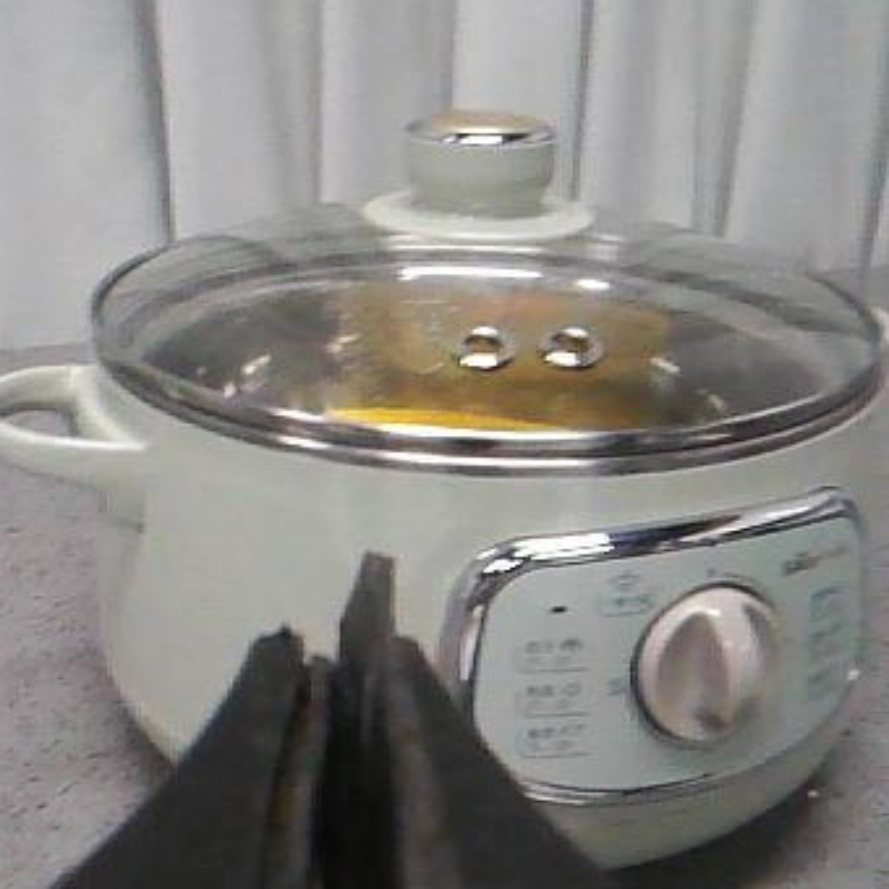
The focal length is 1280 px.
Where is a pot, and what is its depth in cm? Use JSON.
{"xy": [636, 511], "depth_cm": 30.0}
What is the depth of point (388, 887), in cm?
8.7
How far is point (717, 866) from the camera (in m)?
0.370
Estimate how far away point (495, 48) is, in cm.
83.5
